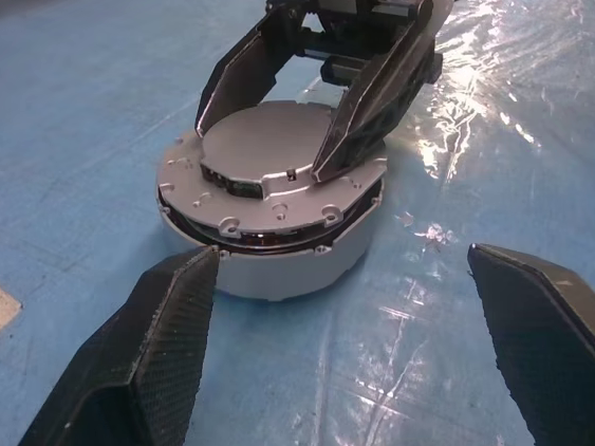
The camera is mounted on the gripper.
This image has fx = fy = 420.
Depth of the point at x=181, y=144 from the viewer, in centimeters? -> Approx. 17.4 cm.
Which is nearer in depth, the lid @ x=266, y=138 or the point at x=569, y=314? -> The point at x=569, y=314.
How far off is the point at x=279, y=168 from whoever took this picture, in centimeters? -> Approx. 14.5 cm.
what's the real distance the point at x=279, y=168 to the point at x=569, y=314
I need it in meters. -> Approx. 0.098 m.
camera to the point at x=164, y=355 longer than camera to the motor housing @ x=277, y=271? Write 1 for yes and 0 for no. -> 0
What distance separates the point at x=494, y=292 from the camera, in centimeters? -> Approx. 9.2 cm.
